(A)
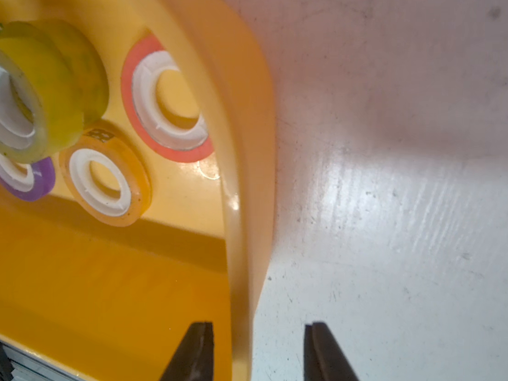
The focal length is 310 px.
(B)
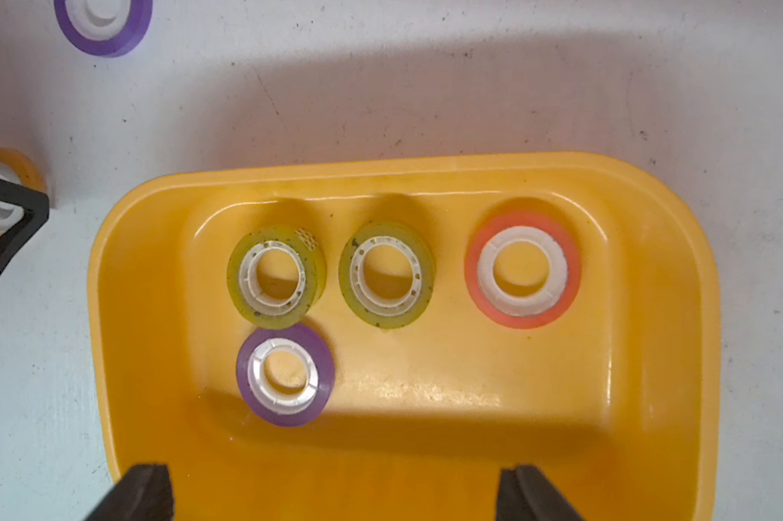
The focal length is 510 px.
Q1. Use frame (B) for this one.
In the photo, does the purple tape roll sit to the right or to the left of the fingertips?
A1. Left

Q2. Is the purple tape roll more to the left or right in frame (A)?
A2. Left

